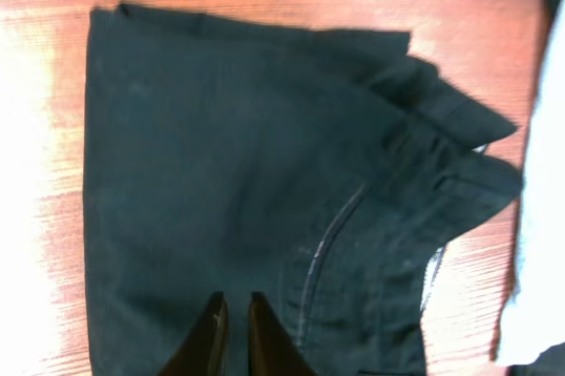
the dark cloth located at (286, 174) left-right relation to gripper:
right
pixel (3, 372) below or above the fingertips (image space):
below
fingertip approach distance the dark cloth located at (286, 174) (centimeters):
15
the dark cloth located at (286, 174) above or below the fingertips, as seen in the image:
above
